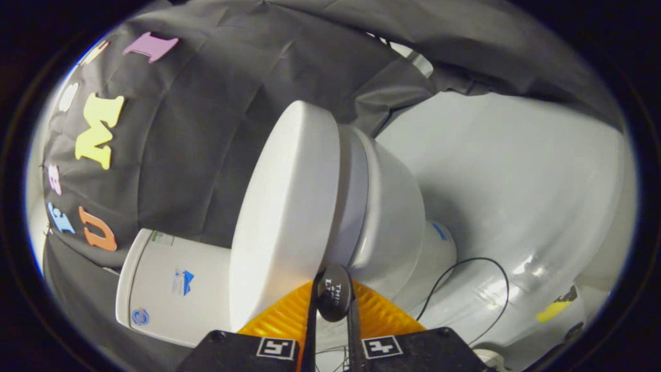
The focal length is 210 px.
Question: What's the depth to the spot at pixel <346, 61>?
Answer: about 29.1 inches

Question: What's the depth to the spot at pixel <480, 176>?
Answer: about 14.7 inches

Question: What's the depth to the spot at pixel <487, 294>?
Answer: about 8.6 inches

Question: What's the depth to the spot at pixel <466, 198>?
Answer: about 15.2 inches

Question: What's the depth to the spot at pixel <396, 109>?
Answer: about 31.5 inches

